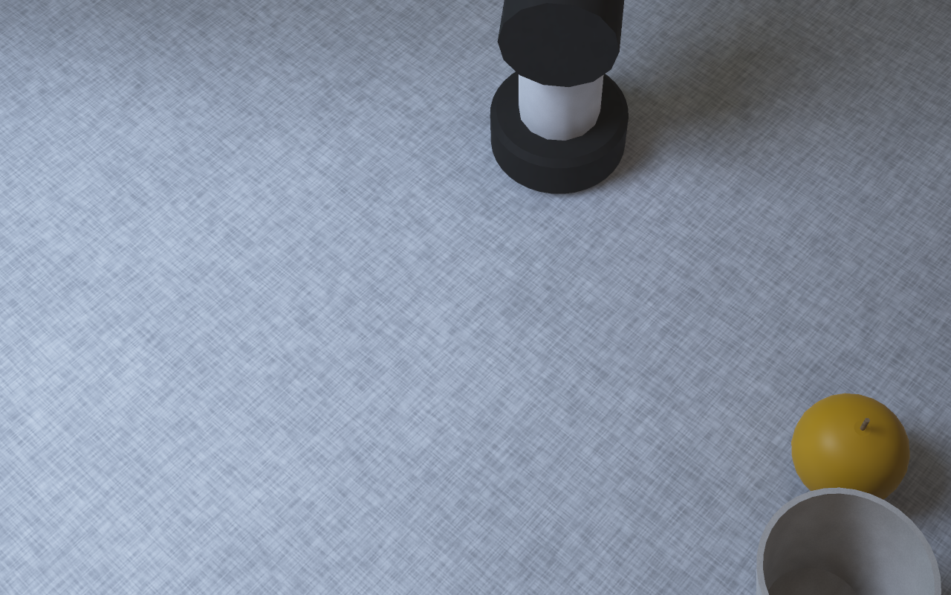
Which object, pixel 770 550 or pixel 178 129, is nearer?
pixel 770 550

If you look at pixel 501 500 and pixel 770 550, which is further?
pixel 501 500

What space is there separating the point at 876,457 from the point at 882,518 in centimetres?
4.3

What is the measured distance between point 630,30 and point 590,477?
0.332 meters

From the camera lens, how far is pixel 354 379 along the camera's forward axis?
27.92 inches

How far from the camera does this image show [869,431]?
0.623 m

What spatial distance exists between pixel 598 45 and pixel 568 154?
0.100 metres

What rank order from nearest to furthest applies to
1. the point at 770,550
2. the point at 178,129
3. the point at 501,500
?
the point at 770,550 → the point at 501,500 → the point at 178,129

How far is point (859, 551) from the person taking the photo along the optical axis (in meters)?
0.613

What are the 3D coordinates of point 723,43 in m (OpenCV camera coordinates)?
(0.169, -0.174, 0.832)

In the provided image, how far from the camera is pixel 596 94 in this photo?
2.391 feet

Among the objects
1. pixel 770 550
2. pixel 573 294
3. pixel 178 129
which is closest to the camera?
pixel 770 550

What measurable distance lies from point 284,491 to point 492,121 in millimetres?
262

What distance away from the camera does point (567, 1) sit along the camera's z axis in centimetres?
63.5

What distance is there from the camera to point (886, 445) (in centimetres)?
62.2

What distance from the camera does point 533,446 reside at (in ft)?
2.246

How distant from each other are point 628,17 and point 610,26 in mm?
211

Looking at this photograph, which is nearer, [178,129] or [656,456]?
[656,456]

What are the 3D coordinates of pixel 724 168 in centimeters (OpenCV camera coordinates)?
(15.9, -8.3, 77.8)

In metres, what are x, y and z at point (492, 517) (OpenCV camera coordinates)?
(0.010, 0.120, 0.664)

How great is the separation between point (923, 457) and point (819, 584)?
10.0 centimetres

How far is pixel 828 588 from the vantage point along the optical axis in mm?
634

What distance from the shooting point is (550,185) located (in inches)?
29.93
